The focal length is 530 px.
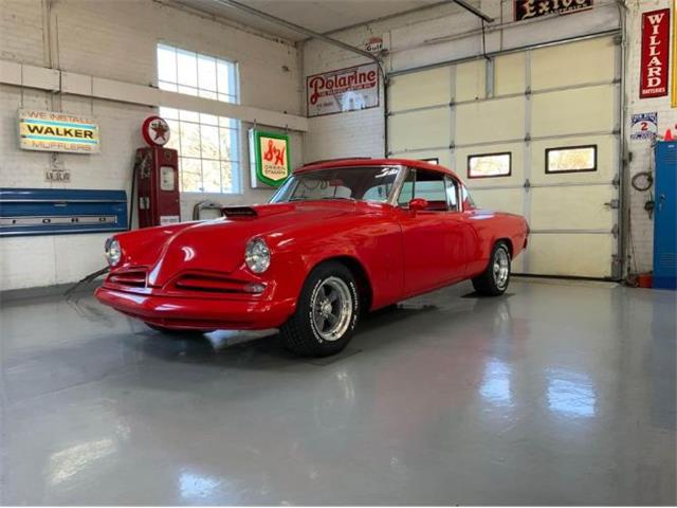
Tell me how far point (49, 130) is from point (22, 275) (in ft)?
6.24

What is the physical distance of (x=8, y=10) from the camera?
22.1 feet

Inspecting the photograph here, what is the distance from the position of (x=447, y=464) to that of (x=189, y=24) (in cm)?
878

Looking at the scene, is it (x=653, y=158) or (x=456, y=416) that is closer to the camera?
(x=456, y=416)

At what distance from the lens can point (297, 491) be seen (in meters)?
1.91

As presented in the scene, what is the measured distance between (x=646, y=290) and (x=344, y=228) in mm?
4978

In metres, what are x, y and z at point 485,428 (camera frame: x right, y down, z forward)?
(0.66, 0.79, 2.42)

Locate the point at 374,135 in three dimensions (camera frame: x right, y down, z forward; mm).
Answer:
(685, -2213, 10031)

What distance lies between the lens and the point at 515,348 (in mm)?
3809

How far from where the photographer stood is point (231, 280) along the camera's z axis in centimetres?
322

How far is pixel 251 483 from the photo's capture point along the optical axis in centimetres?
197

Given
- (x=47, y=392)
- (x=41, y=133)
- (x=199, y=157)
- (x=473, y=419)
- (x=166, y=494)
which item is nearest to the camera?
(x=166, y=494)

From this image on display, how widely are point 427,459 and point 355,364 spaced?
4.49 feet

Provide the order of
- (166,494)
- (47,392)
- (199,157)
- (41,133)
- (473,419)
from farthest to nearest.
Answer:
(199,157) > (41,133) > (47,392) > (473,419) > (166,494)

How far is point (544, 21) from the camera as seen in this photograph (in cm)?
811

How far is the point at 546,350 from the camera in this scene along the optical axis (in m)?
3.74

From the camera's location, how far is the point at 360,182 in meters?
4.43

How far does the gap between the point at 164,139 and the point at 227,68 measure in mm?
2402

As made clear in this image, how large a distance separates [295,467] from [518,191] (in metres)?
7.34

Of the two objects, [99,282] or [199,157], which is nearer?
[99,282]

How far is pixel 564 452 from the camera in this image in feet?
7.10

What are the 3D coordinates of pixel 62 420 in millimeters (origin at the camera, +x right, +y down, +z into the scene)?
(-1344, 812, 2607)

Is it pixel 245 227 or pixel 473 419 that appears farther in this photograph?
pixel 245 227
